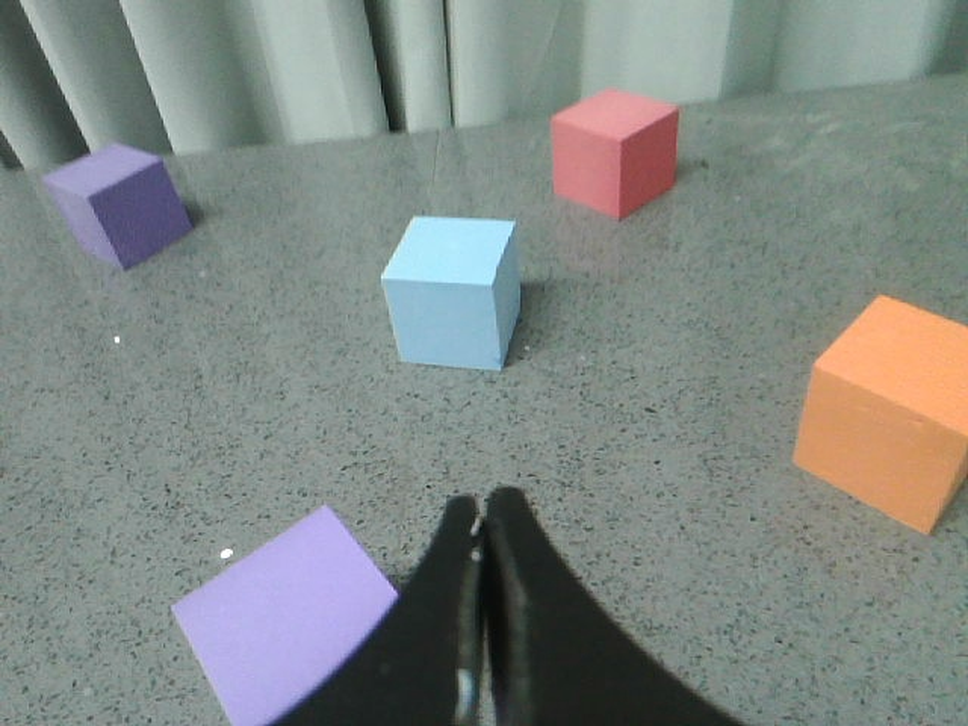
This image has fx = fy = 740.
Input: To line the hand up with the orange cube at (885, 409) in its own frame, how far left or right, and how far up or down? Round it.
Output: The alignment correction needed for the orange cube at (885, 409) in the gripper's frame is 15 cm to the right and 5 cm down.
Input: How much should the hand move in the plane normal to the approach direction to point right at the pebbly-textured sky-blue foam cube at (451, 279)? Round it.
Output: To line the gripper up with the pebbly-textured sky-blue foam cube at (451, 279) in its own frame, it should move 2 cm to the left and 3 cm down.
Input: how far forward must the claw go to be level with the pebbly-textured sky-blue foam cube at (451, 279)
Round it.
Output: 27 cm more.
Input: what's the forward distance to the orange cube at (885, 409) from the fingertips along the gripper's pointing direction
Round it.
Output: Approximately 16 cm.
